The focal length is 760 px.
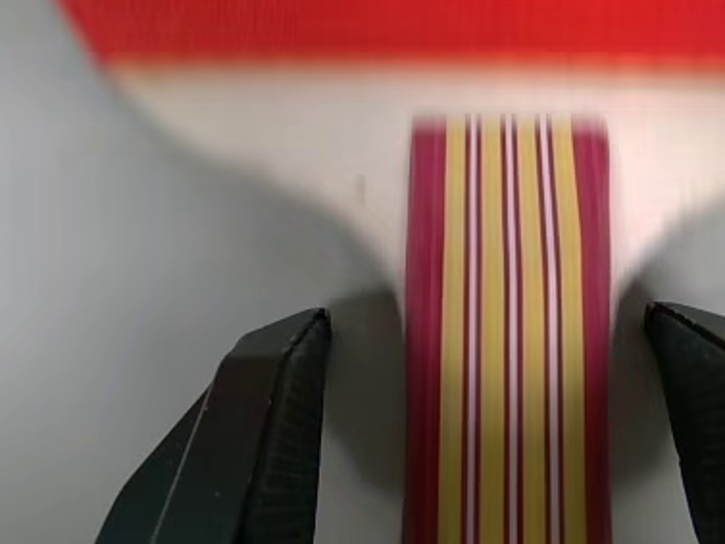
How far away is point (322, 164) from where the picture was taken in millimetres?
101

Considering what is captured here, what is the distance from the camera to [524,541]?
8.3 centimetres

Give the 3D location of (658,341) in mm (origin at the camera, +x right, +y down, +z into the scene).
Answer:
(37, 9, 92)

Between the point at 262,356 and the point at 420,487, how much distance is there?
26mm

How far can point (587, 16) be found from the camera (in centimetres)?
10.1

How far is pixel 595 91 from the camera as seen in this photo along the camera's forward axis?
0.099m

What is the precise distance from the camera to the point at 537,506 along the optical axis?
8.4 centimetres

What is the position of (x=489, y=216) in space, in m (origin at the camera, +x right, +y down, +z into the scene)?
(0.016, -0.007, 0.093)

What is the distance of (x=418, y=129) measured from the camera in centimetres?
10.0

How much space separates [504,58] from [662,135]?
0.077 feet

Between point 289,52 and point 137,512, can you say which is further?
point 289,52

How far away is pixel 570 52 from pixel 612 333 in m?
0.039

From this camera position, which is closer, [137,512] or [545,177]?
[137,512]

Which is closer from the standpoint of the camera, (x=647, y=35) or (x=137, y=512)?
(x=137, y=512)

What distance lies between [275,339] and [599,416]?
40 mm

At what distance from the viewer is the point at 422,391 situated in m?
0.091

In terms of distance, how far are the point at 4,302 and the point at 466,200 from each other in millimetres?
76

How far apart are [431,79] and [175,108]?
0.117 ft

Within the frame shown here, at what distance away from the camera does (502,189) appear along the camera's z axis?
0.308 feet

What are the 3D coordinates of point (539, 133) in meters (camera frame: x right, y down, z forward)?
(0.023, -0.018, 0.097)

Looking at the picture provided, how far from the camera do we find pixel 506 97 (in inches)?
3.91
